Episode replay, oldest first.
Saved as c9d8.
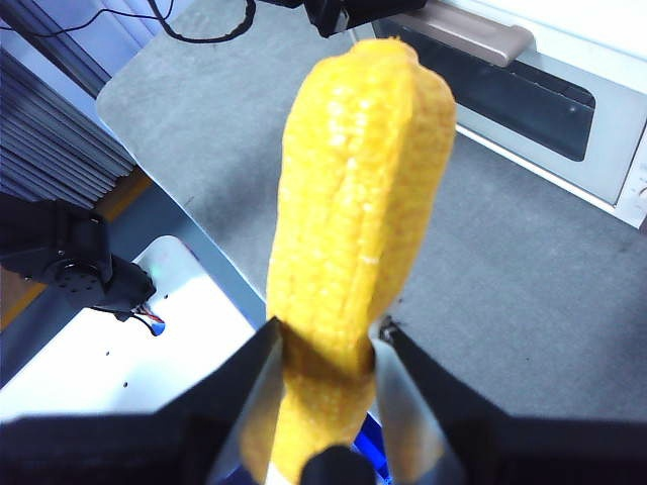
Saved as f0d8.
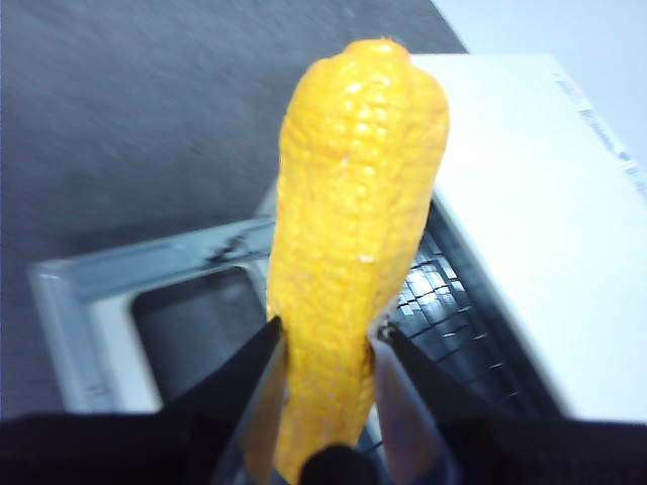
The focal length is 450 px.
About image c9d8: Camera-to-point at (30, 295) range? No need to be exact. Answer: ~1.68 metres.
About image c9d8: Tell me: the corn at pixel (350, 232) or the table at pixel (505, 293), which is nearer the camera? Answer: The corn.
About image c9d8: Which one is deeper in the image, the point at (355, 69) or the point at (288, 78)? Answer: The point at (288, 78).
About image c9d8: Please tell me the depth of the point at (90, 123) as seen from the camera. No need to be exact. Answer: ~1.56 metres.
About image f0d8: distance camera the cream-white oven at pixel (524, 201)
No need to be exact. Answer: ~0.24 metres.
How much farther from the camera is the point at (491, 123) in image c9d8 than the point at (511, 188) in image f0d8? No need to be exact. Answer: 0.18 metres.
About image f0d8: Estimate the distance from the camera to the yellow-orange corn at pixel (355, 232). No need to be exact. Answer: ~0.10 metres.
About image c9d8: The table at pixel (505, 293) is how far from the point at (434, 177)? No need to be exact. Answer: ~0.35 metres.
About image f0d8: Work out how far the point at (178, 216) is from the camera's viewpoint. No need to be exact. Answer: ~0.37 metres.
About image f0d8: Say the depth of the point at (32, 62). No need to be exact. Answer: ~0.38 metres.
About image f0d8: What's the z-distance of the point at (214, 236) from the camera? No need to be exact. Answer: ~0.33 metres.
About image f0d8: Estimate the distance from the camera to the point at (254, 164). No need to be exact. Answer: ~0.43 metres.
